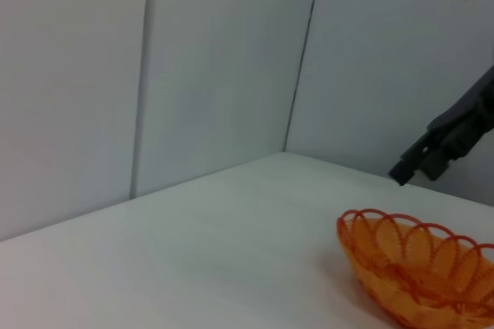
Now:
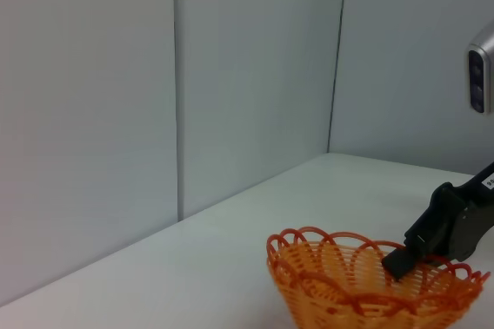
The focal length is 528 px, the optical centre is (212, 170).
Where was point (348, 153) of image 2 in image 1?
[303, 154]
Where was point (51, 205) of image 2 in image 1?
[2, 166]
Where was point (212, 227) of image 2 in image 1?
[163, 209]
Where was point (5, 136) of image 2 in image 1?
out of view
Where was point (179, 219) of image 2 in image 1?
[132, 197]
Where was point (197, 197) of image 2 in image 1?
[151, 179]
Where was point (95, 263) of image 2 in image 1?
[41, 231]
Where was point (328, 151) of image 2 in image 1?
[284, 150]
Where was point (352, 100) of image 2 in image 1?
[312, 103]
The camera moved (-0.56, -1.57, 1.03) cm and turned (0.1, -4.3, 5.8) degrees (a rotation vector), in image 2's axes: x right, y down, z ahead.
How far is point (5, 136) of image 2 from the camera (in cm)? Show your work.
In image 1: out of view, so can't triangulate
Depth by eye ≈ 41.0 cm
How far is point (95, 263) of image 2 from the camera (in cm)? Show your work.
In image 1: (41, 231)
Lens distortion: small
Corrected for the turn = (41, 231) rotated by (-0.1, 4.3, -5.8) degrees = (91, 245)
Shift in y = 245 − 263 = -18 px
Pixels from centre = 245 − 170 = 75 px
Depth = (focal length × move down − pixels from centre × move ahead) ÷ shift = (528 × (-1.57) − 75 × 1.03) ÷ (-18) = (-828.96 − 77.25) ÷ (-18) = -906.21 ÷ (-18) = 50.3 cm
